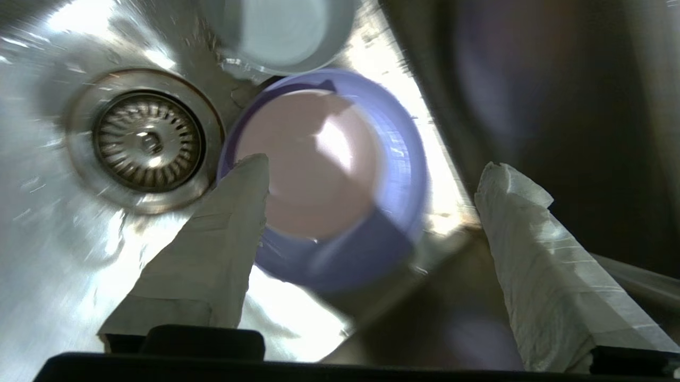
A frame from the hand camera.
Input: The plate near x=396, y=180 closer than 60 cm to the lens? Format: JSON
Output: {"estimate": true}
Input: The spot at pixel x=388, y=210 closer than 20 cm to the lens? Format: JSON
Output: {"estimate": false}
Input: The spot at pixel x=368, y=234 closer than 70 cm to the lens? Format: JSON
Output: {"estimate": true}
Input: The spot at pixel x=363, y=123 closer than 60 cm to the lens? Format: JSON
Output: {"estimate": true}
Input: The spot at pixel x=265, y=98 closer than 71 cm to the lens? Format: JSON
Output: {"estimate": true}
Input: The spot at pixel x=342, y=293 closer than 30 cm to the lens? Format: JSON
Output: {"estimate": false}
